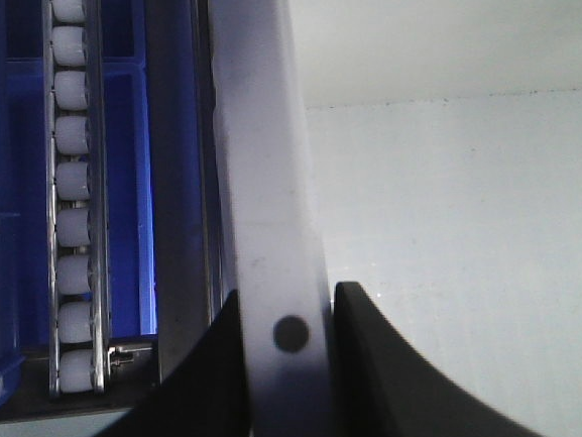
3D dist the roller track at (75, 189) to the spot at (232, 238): 12.5 inches
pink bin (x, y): No pink bin in view
